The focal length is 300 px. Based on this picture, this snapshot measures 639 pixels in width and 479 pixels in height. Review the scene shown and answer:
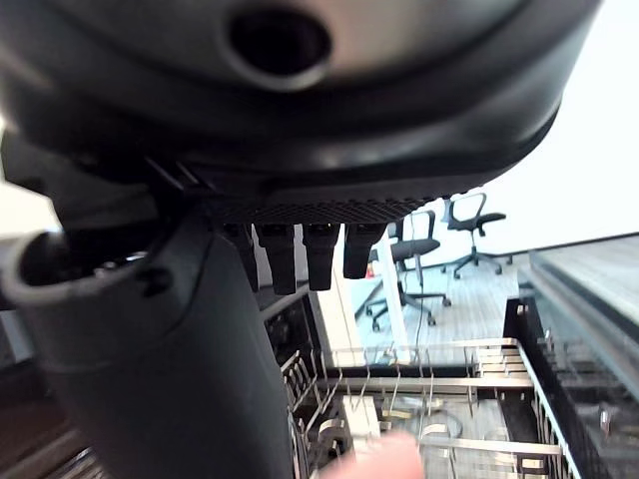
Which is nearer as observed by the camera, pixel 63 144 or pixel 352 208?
pixel 63 144

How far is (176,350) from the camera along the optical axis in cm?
5.5

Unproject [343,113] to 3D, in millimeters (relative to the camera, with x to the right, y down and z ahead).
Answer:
(4, -23, 50)

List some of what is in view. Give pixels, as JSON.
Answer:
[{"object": "pink plate", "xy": [384, 462]}]

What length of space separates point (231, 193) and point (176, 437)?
0.174ft

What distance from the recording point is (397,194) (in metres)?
0.069

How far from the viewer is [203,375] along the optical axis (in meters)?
0.060

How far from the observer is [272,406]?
78 millimetres

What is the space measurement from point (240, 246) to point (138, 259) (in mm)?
49

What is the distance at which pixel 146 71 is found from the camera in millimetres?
45

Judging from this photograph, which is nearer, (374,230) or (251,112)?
(251,112)

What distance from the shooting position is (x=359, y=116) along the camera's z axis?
0.166ft

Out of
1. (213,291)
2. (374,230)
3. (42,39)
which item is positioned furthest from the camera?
(374,230)

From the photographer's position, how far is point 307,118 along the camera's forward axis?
0.051 m

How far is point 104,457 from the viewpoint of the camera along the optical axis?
62 millimetres

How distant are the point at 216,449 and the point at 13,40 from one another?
8.2 cm

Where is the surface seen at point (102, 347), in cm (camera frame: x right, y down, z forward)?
(-3.6, 1.6, 5.1)
